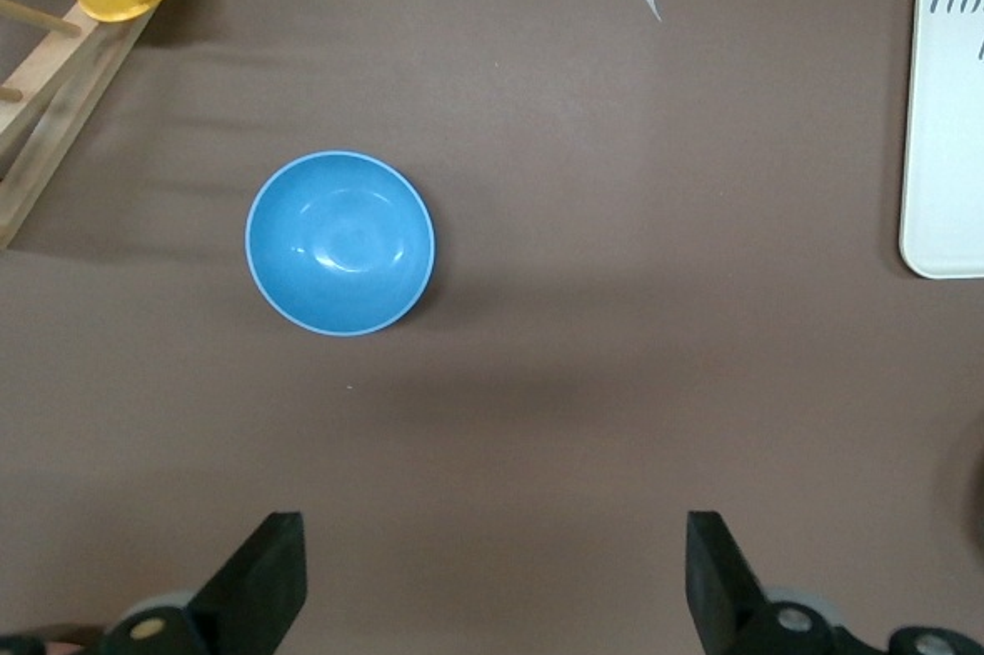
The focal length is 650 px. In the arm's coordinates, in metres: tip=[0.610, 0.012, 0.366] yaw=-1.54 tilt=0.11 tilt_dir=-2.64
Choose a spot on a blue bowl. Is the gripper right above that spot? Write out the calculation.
Blue bowl: pixel (339, 232)
Where the gripper would land: (503, 273)
Gap right in the image ≈ -0.128 m
Gap up in the image ≈ 0.038 m
Image right, in the arm's axes = (cos(yaw), sin(yaw)) = (cos(-1.54), sin(-1.54)) = (0.031, -1.000)
Image up, in the arm's axes = (-sin(yaw), cos(yaw)) = (1.000, 0.031)
Move = gap right × image right + gap up × image up = -0.128 × (0.031, -1.000) + 0.038 × (1.000, 0.031) = (0.034, 0.129) m
Goal = tip + move = (0.610, 0.012) + (0.034, 0.129) = (0.644, 0.141) m
Distance to move = √(0.034² + 0.129²) = 0.133 m
Lined up (within 0.02 m)? 0.133 ≥ 0.02, so no
